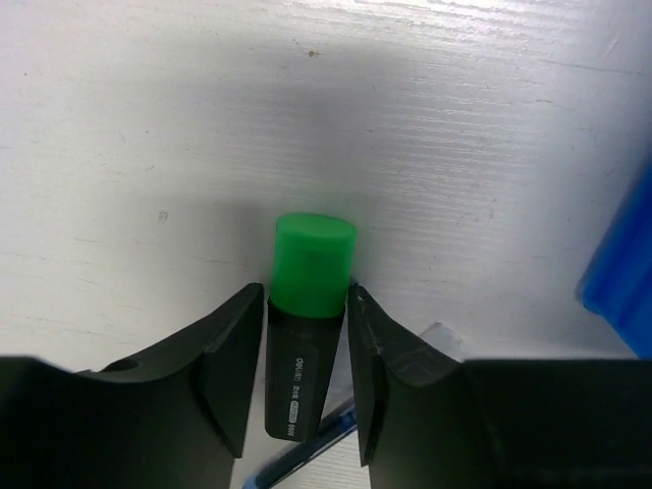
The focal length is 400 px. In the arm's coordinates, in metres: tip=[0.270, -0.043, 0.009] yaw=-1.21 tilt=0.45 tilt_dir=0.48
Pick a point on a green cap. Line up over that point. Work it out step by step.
Green cap: at (313, 256)
Where the gripper would land: (303, 293)
Error right in the image ≈ 0.005 m
Error up in the image ≈ 0.024 m
Image right, in the arm's axes = (cos(yaw), sin(yaw)) = (cos(-1.21), sin(-1.21)) = (0.353, -0.936)
Image up, in the arm's axes = (-sin(yaw), cos(yaw)) = (0.936, 0.353)
Move = error right * image right + error up * image up = 0.005 * (0.353, -0.936) + 0.024 * (0.936, 0.353) = (0.024, 0.004) m
Goal = tip + move = (0.270, -0.043) + (0.024, 0.004) = (0.294, -0.039) m
Distance to move = sqrt(0.024^2 + 0.004^2) = 0.024 m
Lined up before moving (within 0.02 m)? 0.024 >= 0.02, so no
